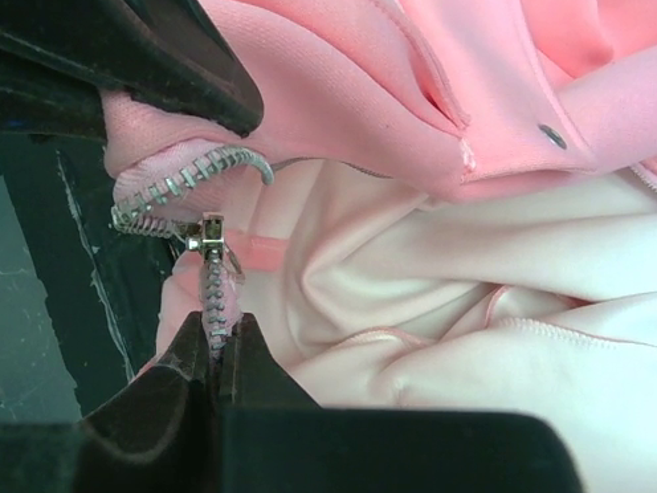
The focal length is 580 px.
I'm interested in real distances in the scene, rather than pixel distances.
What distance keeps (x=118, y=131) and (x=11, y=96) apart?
17mm

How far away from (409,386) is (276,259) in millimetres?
126

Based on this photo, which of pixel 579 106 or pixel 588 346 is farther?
pixel 588 346

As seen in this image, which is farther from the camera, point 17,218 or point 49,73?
point 17,218

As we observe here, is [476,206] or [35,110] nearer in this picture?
[35,110]

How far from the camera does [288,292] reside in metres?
0.423

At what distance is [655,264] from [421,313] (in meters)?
0.139

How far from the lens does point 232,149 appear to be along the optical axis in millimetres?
100

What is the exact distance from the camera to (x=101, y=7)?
0.069 meters

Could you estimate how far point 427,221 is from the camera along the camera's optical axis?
390 mm

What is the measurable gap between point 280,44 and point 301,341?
31.6 centimetres

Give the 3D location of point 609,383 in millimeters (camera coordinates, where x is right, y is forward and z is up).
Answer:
(156, 343, -77)

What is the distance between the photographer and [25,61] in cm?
7.3

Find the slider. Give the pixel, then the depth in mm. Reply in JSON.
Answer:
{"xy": [211, 235], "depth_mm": 121}

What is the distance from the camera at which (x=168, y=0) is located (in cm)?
9.9

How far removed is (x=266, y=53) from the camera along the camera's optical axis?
0.408ft

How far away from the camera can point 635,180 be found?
405mm

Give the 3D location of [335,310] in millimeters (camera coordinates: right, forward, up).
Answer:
(4, 409, -45)
